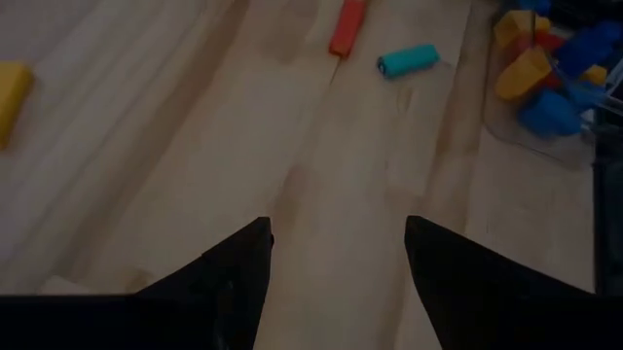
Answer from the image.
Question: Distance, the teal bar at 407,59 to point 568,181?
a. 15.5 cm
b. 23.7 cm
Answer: b

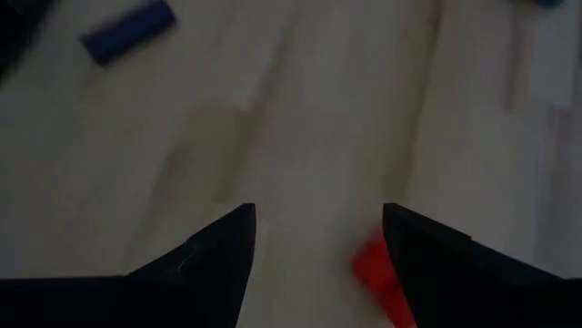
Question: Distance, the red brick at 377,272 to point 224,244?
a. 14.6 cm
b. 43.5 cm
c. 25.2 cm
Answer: a

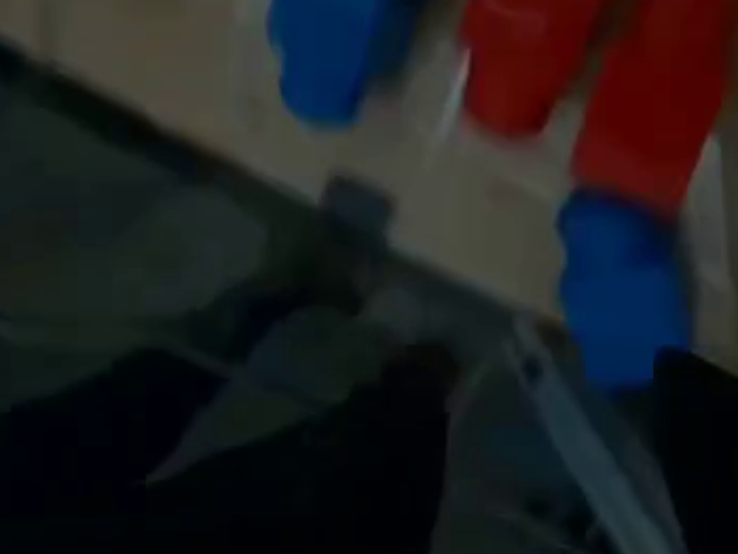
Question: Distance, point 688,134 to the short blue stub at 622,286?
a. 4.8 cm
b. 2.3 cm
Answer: a

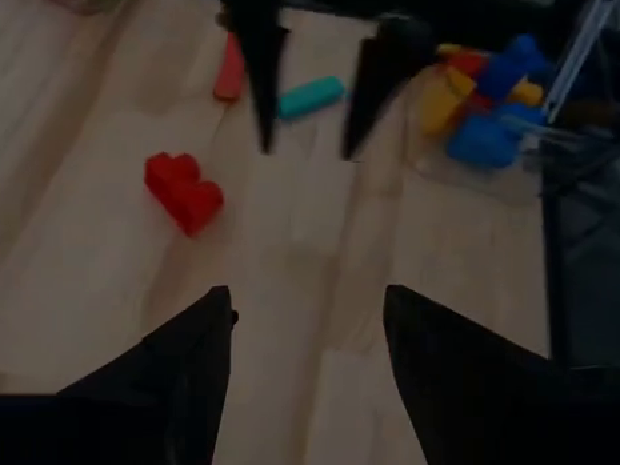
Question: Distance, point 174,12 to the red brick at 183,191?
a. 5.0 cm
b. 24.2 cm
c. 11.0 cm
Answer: b

